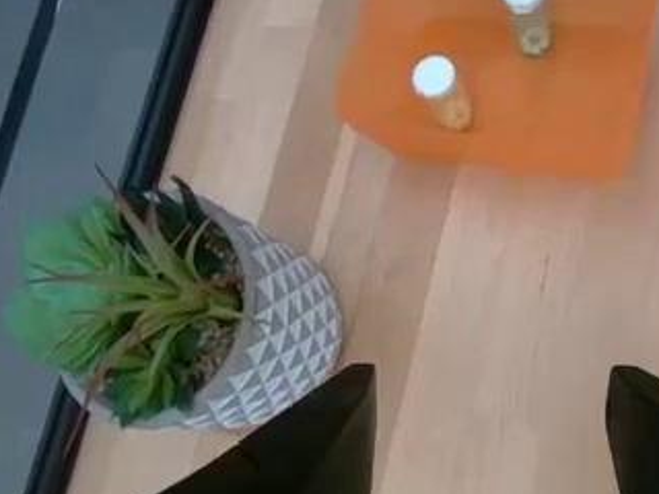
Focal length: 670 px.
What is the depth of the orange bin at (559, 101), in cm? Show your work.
True size ≈ 19.4 cm
Opposite edges: (356, 31), (648, 68)
Apparent size = √((648 - 356)² + (68 - 31)²) = 294 px
Depth = focal length · true size / apparent size = 670 · 19.4 / 294 = 44.2 cm
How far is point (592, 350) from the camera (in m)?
0.414
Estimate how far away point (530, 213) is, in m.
0.443
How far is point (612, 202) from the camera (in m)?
0.430
